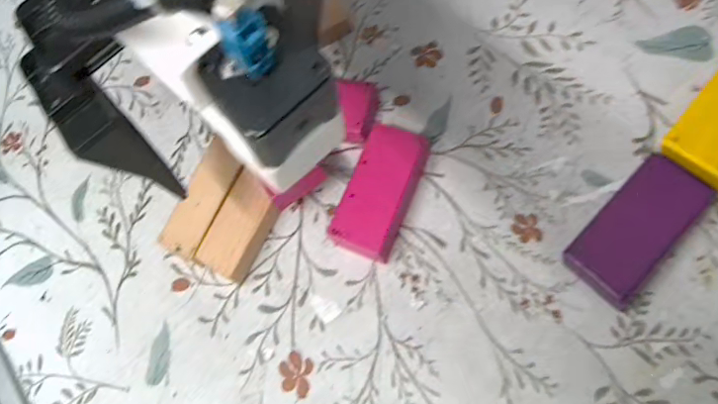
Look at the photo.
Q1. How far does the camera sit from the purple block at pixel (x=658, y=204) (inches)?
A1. Around 11.0 inches.

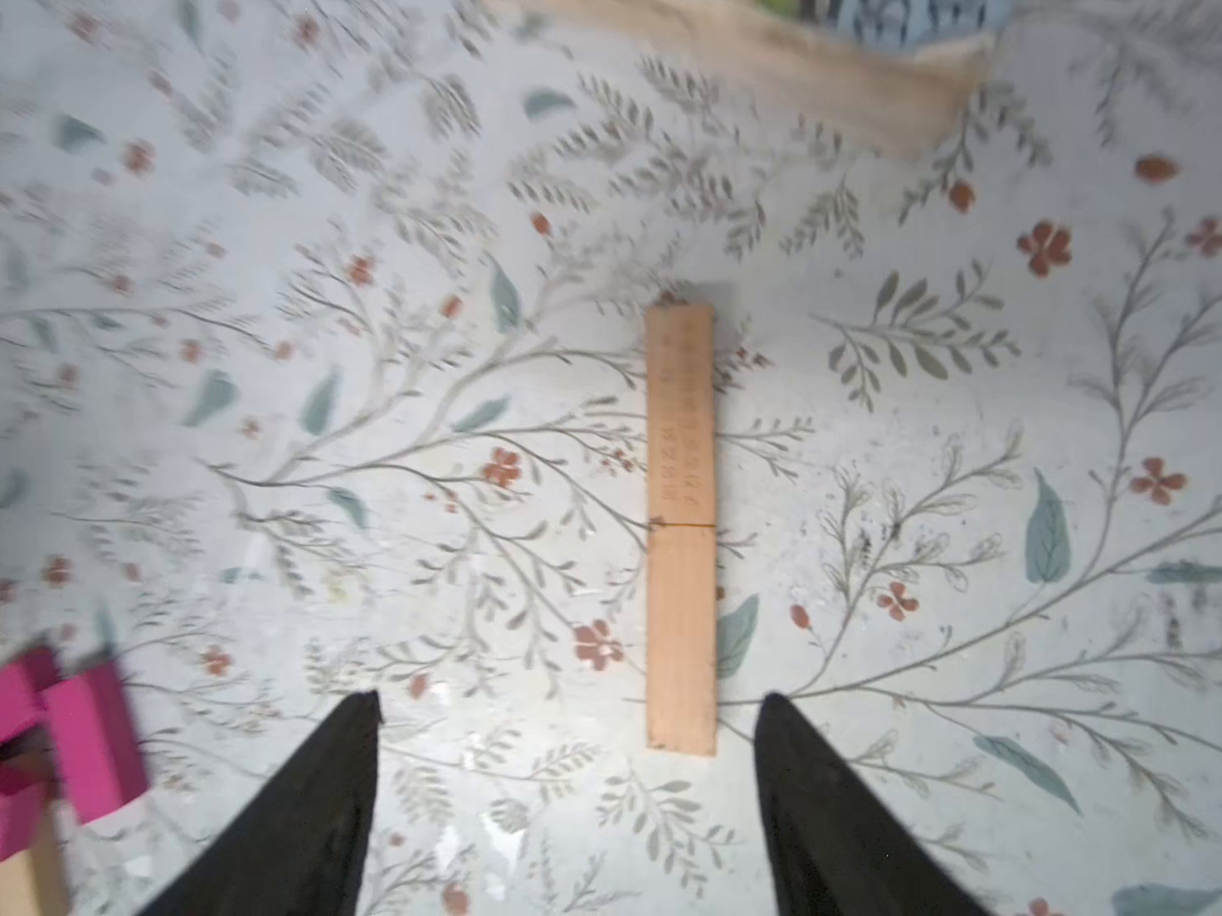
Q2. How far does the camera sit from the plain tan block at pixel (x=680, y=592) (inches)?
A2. Around 7.9 inches.

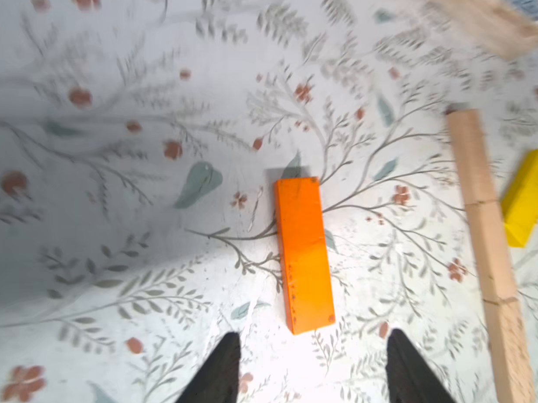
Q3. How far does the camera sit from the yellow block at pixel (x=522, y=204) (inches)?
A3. Around 10.0 inches.

